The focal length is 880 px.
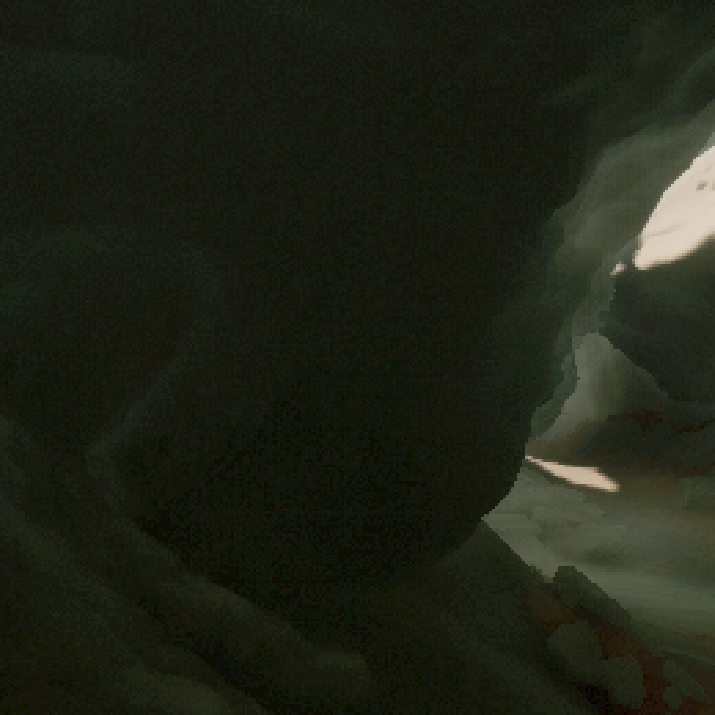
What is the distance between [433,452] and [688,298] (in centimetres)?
2549

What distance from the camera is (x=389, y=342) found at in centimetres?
1362

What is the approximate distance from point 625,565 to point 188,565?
15.1m

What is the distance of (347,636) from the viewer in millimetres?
12433

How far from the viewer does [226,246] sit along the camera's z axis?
44.1ft

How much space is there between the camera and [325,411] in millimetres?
13218

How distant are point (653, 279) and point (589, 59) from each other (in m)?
22.7

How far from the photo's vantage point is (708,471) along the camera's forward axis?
1466 inches

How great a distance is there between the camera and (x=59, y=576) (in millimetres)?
8823

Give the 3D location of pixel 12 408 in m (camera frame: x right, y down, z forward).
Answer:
(-4.33, 0.66, 10.70)

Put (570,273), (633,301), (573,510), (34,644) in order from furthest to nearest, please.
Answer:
(633,301)
(573,510)
(570,273)
(34,644)

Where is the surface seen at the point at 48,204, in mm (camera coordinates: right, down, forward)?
(-4508, -2107, 12971)

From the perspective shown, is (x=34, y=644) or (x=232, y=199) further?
(x=232, y=199)

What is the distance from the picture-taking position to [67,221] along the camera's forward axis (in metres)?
12.6

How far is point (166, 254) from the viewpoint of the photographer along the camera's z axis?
12619 millimetres

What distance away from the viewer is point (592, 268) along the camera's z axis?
20.4 m

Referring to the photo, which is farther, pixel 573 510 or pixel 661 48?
pixel 573 510

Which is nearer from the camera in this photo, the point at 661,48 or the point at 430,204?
the point at 430,204

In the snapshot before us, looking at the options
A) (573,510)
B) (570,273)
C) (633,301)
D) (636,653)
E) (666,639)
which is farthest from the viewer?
(633,301)

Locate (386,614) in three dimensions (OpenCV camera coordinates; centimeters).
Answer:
(42, 389, 1280)

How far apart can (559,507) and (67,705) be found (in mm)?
22595

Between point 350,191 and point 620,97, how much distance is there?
5061mm

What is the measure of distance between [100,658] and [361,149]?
9.04 m
